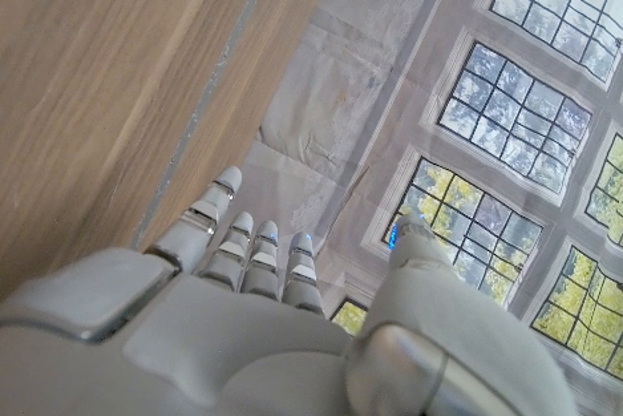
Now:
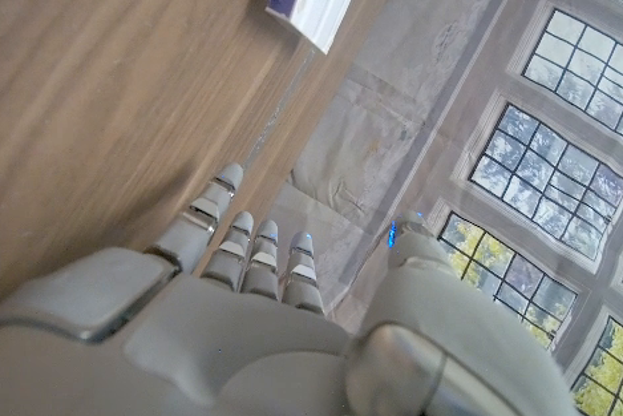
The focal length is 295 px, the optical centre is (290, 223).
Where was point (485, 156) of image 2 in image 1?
[453, 98]
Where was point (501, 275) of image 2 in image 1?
[470, 215]
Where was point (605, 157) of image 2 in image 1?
[569, 91]
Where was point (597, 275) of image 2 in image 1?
[561, 208]
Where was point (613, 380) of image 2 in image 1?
[574, 304]
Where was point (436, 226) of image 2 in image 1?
[407, 173]
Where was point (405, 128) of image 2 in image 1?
[373, 74]
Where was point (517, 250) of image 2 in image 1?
[486, 190]
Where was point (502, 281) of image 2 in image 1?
[472, 220]
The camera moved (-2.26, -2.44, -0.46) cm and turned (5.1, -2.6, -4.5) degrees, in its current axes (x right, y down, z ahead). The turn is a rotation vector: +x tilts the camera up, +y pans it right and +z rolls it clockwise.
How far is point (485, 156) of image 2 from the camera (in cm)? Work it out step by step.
Same point in image 1: (453, 98)
Lens distortion: small, but non-square pixels can throw off triangulation
Depth by eye ≈ 56.1 cm
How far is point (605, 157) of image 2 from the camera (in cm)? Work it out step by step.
Same point in image 1: (569, 91)
Lens distortion: small, but non-square pixels can throw off triangulation
Depth by eye ≈ 56.7 cm
